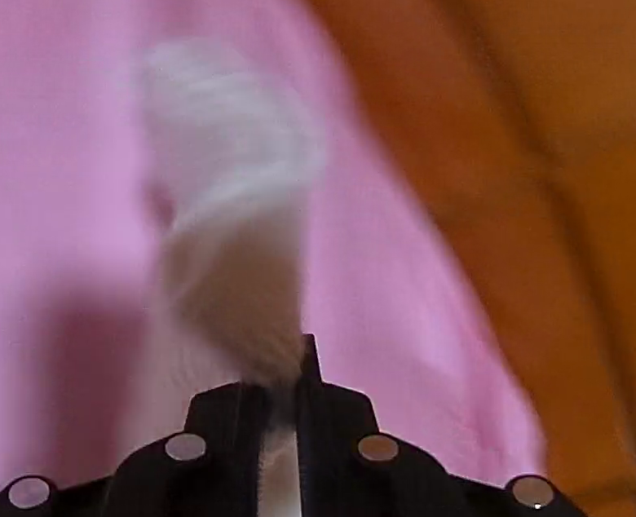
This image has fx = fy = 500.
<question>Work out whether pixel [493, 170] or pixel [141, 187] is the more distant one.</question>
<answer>pixel [493, 170]</answer>
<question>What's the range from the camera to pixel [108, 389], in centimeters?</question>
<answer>16.7 cm</answer>
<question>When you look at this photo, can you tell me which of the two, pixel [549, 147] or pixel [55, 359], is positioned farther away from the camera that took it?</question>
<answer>pixel [549, 147]</answer>
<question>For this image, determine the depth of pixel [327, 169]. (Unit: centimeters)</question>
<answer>34.9 cm</answer>
